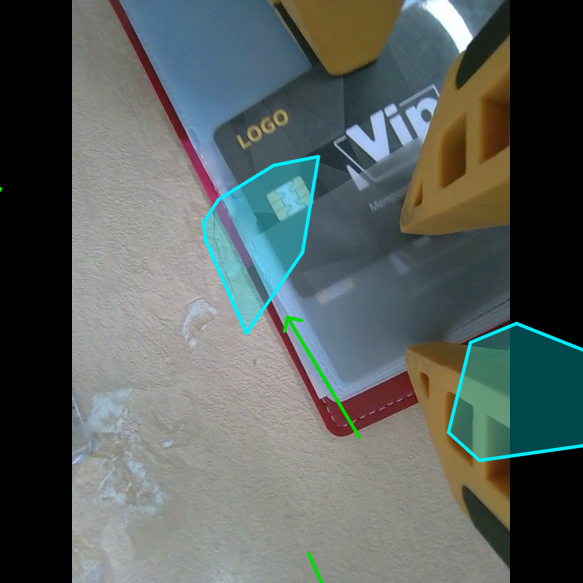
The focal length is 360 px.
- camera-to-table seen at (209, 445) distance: 112 millimeters
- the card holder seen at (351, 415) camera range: 106 millimeters
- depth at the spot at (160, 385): 113 millimeters
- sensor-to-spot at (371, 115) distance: 96 millimeters
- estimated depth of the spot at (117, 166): 113 millimeters
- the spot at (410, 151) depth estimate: 95 millimeters
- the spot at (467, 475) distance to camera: 63 millimeters
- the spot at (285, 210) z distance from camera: 99 millimeters
